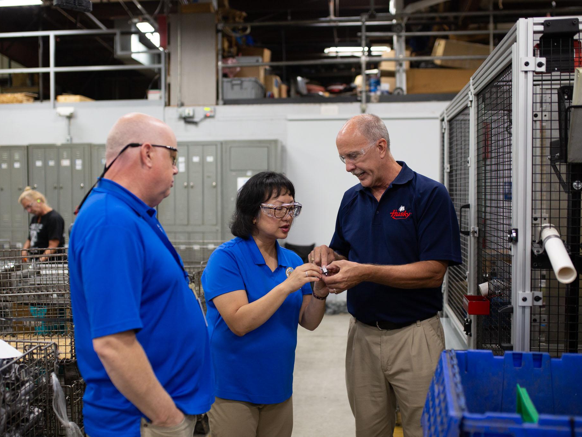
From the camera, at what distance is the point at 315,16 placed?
984 centimetres

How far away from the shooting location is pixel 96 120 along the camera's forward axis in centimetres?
726

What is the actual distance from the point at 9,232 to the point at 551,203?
7362 millimetres

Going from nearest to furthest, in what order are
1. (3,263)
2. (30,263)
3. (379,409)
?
1. (379,409)
2. (30,263)
3. (3,263)

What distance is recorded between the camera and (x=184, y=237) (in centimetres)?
677

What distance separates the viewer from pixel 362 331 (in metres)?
2.02

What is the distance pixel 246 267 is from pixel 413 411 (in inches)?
35.0

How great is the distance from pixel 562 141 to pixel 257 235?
1140 millimetres

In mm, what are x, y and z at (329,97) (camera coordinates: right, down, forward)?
(582, -1816, 7046)

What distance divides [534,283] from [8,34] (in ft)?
26.8

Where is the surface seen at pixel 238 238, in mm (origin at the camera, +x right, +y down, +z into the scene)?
(-211, 78, 1882)

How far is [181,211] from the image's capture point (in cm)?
675

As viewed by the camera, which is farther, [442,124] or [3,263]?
[442,124]

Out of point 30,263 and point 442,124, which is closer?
point 30,263

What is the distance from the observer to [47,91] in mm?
10051

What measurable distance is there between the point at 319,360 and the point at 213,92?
442 cm

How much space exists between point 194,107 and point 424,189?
19.0 ft

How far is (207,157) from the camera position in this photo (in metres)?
6.66

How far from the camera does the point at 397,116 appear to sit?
6629 mm

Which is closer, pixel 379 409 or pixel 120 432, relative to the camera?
pixel 120 432

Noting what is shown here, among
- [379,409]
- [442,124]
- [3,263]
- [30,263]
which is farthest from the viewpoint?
[442,124]

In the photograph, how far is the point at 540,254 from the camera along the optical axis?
1620 mm

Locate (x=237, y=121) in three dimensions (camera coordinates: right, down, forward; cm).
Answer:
(-82, -147, 710)
